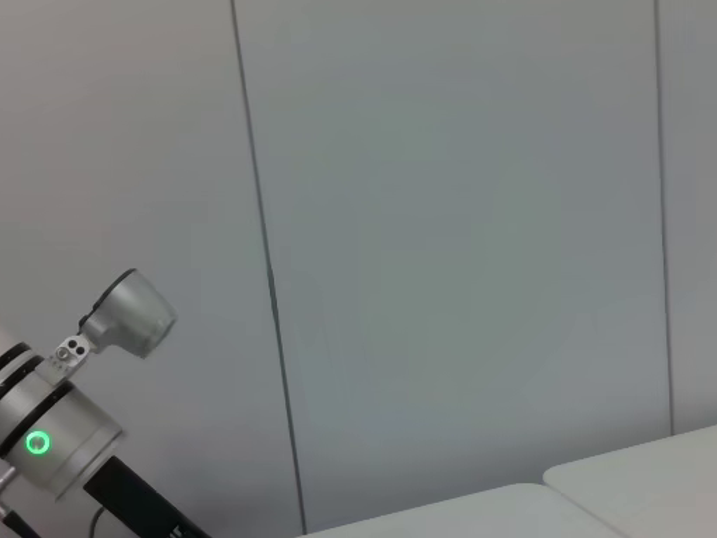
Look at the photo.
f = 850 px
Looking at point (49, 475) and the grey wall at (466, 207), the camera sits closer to point (49, 475).
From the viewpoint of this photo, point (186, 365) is 75.4 cm away.
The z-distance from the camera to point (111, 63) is 69.6 cm.
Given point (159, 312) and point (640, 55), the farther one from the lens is point (640, 55).
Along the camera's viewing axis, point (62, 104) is 69.4 cm out.
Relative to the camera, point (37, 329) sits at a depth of 72.1 cm.
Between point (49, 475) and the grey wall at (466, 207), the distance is 44.7 cm.
